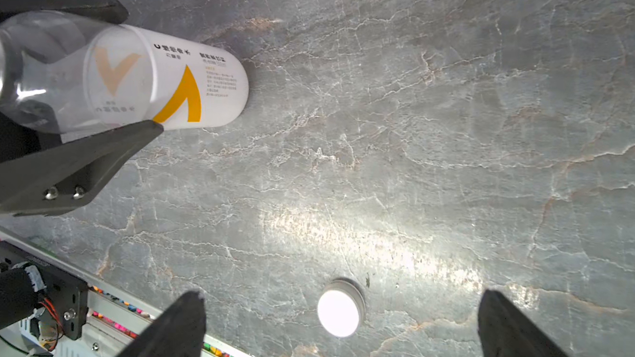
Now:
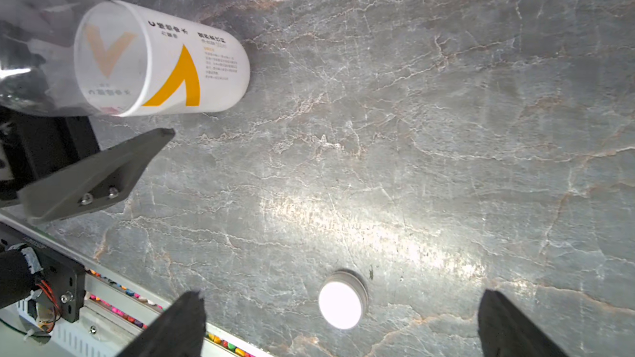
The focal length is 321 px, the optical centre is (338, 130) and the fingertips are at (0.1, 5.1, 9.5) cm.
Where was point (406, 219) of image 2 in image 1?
[400, 227]
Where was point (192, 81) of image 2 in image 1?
[194, 99]
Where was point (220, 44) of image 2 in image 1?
[220, 63]
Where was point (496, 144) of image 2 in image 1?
[482, 152]
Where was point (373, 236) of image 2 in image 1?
[369, 244]
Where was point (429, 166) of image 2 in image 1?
[420, 175]
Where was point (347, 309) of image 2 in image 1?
[344, 317]
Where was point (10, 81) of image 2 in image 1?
[28, 102]
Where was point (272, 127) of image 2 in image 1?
[270, 141]
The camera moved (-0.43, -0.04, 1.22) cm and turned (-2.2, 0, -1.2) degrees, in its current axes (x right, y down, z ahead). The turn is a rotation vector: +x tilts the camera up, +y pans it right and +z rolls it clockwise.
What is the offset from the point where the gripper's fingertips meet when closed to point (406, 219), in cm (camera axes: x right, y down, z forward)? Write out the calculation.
Match in image 1: (400, 227)
Lens distortion: small
With the camera's turn undone = (400, 227) rotated by (2.2, 0, 1.2) degrees = (397, 215)
Shift in x = 397 - 406 = -9 px, too small to triangulate
Estimated depth: about 24.5 cm
Right of the camera: about 5.2 cm
Down from the camera: about 6.3 cm
Offset = (right, down, depth) - fingertips = (5.2, 6.3, 24.5) - (0.1, 5.1, 9.5) = (5.1, 1.2, 15.0) cm
Would the fingertips close on that exact spot? no
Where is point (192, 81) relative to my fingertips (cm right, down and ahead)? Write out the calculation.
Match in image 1: (194, 99)
Lens distortion: small
With the camera's turn undone = (194, 99) rotated by (2.2, 0, 1.2) degrees = (194, 83)
Shift in x = 194 - 192 = 2 px, too small to triangulate
Estimated depth: about 21.9 cm
Right of the camera: about -9.9 cm
Down from the camera: about -3.1 cm
Offset = (right, down, depth) - fingertips = (-9.9, -3.1, 21.9) - (0.1, 5.1, 9.5) = (-10.0, -8.2, 12.4) cm
Would the fingertips close on that exact spot? no
